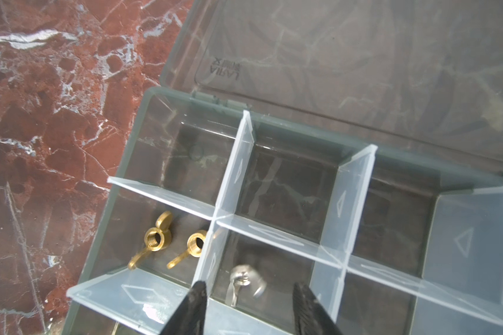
<question>If the image were flipped top to bottom before planning, on which side, right or left, would the smoky lid seen at (369,61) appear?</question>
<answer>right</answer>
<question>A robot computes the horizontal offset from the blurred silver wing nut seen at (244,282) to the smoky lid seen at (369,61) in image pixels, with x increasing rightward. Is that offset positive or negative?</question>
<answer>positive</answer>
<question>Printing this photo line by line beginning at the top, would the blurred silver wing nut seen at (244,282) start printing earlier than the smoky lid seen at (369,61)?</question>
<answer>no</answer>
